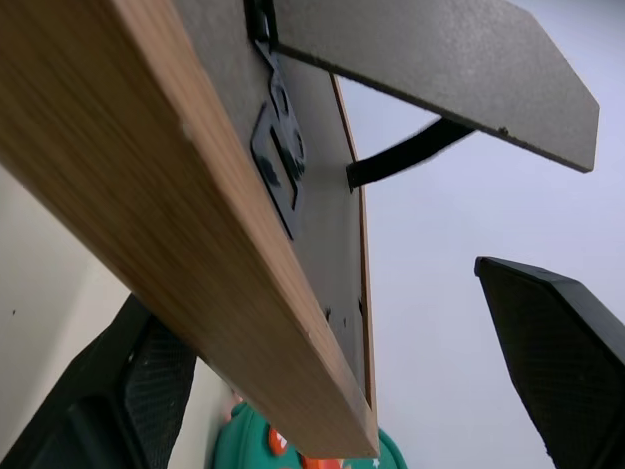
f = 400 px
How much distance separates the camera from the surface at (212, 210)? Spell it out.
five centimetres
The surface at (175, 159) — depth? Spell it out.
five centimetres
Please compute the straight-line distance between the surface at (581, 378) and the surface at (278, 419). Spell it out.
six centimetres
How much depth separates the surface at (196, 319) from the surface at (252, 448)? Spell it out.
twenty-five centimetres
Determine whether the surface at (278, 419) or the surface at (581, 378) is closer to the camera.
the surface at (581, 378)
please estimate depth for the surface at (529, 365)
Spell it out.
eight centimetres
